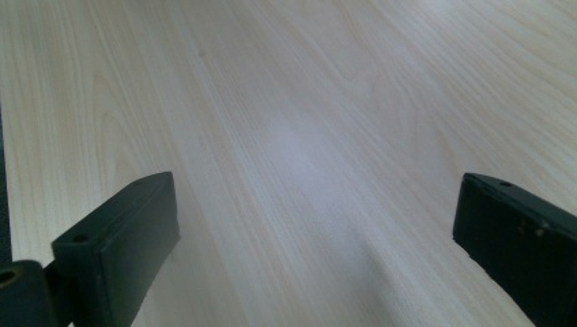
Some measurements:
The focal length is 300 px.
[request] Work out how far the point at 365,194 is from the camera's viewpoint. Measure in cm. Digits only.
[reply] 16.9
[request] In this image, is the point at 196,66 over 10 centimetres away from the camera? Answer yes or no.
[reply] yes
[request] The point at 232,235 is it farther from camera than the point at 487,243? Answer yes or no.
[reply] yes
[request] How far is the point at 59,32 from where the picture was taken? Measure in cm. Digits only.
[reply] 24.7
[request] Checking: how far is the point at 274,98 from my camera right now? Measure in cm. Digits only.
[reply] 20.2
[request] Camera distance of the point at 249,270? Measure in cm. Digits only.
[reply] 15.5
